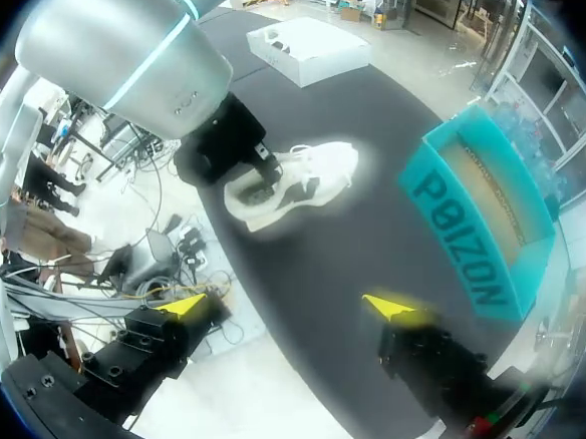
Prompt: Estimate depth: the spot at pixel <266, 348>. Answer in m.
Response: 1.015 m.

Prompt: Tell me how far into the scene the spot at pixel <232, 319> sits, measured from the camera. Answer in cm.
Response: 100.0 cm.

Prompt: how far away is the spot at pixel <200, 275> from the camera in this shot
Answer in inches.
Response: 42.2 in.

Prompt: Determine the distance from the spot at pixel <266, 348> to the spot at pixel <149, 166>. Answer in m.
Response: 1.712 m.

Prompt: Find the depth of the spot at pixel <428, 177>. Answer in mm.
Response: 328 mm.

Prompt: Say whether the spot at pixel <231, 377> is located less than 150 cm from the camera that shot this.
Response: Yes.

